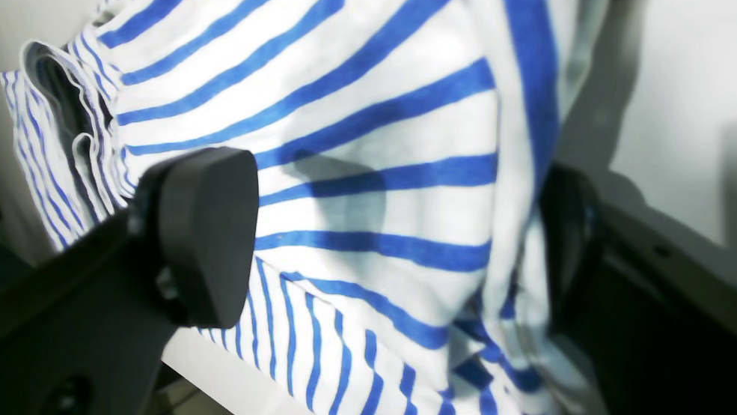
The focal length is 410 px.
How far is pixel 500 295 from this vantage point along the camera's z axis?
0.275 feet

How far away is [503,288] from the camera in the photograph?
83mm

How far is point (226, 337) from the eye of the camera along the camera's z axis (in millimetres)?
226

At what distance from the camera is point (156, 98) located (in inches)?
6.32

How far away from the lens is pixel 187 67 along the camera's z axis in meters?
0.16

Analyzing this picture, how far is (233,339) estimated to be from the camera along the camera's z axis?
0.22 meters

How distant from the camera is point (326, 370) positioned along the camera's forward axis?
0.14m

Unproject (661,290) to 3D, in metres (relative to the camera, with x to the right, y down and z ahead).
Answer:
(0.043, 0.012, 0.058)

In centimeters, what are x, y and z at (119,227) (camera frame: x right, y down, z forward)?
(-4.3, 0.3, 7.1)

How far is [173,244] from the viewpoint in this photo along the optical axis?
0.07 meters

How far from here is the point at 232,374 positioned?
0.26 metres

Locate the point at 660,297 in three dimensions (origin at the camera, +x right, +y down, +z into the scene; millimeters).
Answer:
(43, 13, 58)
